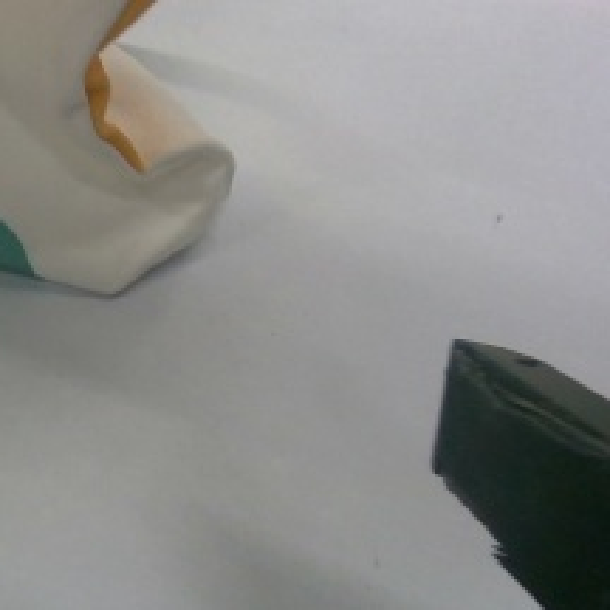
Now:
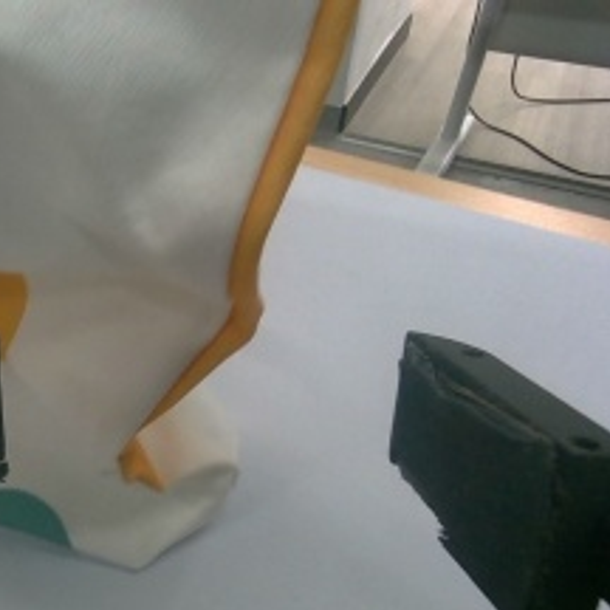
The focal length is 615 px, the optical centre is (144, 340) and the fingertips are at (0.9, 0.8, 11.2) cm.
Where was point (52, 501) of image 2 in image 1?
[5, 216]
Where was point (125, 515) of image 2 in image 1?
[94, 230]
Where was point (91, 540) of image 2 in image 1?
[54, 264]
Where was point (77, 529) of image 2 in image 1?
[37, 249]
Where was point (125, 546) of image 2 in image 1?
[96, 267]
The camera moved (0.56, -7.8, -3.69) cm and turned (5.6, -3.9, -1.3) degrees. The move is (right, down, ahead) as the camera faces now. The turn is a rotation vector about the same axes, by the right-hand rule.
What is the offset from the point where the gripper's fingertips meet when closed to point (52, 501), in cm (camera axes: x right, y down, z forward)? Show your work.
Same point in image 1: (5, 216)
Lens distortion: small
Without the rotation = (5, 216) rotated by (-5.6, 3.9, 1.3) degrees = (52, 276)
Disparity in y = 276 - 501 = -225 px
Pixels from centre = 276 - 340 = -64 px
Depth = (focal length * move down - pixels from centre * move ahead) / disparity = (615 * (-7.8) - (-64) * (-3.69)) / (-225) = (-4797 - 236.16) / (-225) = -5033.16 / (-225) = 22.4 cm
Right of the camera = (x - centre x) * depth / focal length = (52 - 144) * 22.4 / 615 = -3.4 cm
Down from the camera = (y - centre y) * depth / focal length = (501 - 340) * 22.4 / 615 = 5.9 cm
Offset = (right, down, depth) - fingertips = (-3.4, 5.9, 22.4) - (0.9, 0.8, 11.2) = (-4.3, 5.1, 11.2) cm
Between the fingers? no
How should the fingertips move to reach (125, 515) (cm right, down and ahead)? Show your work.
Same point in image 1: (94, 230)
Lens distortion: small
Without the rotation = (94, 230) rotated by (-5.6, 3.9, 1.3) degrees = (138, 291)
Disparity in y = 291 - 515 = -224 px
Pixels from centre = 291 - 340 = -49 px
Depth = (focal length * move down - pixels from centre * move ahead) / disparity = (615 * (-7.8) - (-49) * (-3.69)) / (-224) = (-4797 - 180.81) / (-224) = -4977.81 / (-224) = 22.2 cm
Right of the camera = (x - centre x) * depth / focal length = (125 - 144) * 22.2 / 615 = -0.7 cm
Down from the camera = (y - centre y) * depth / focal length = (515 - 340) * 22.2 / 615 = 6.3 cm
Offset = (right, down, depth) - fingertips = (-0.7, 6.3, 22.2) - (0.9, 0.8, 11.2) = (-1.6, 5.5, 11.0) cm
Between the fingers? no
